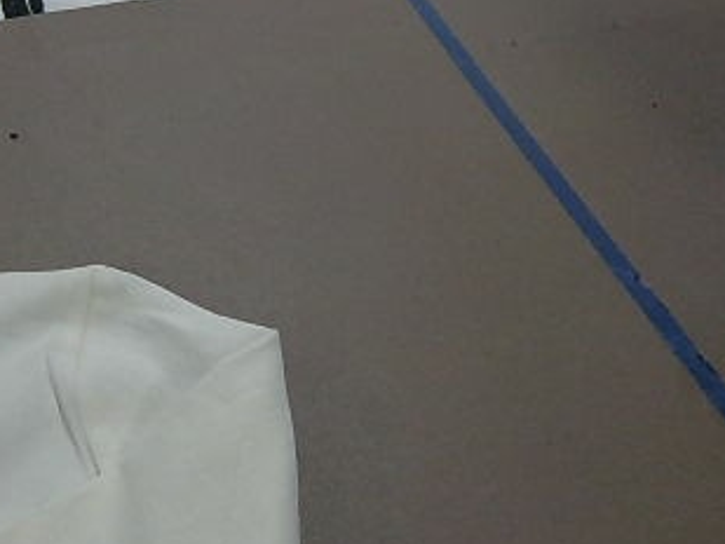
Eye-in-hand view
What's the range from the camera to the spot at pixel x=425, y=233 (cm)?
44.5cm
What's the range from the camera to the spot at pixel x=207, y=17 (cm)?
51.4cm
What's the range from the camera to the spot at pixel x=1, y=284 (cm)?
38.8cm
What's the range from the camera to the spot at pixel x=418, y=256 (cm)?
43.6cm
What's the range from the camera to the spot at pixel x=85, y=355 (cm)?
37.6cm
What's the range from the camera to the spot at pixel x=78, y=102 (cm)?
46.0cm
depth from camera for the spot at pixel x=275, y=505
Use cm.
33.9cm
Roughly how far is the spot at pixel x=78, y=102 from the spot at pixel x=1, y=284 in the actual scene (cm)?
10.6cm
